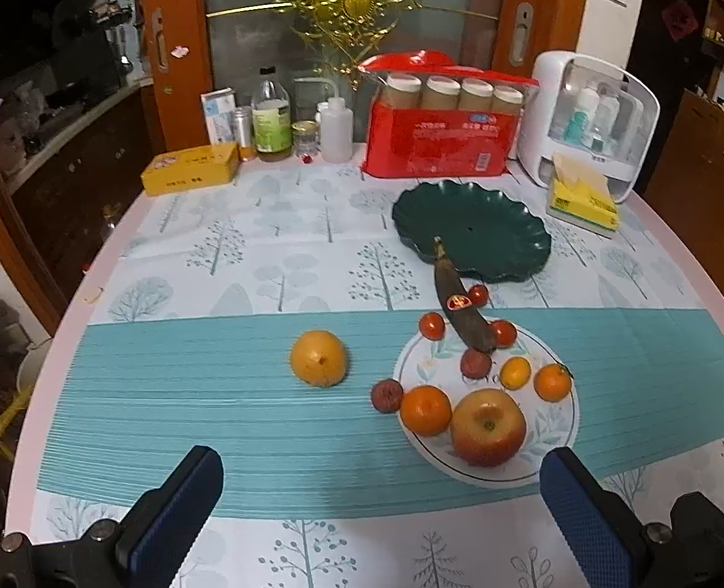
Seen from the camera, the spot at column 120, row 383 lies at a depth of 350 mm.
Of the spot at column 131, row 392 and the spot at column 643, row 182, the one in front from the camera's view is the spot at column 131, row 392.
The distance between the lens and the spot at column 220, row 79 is 675 mm.
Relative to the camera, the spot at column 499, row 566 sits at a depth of 234 mm.
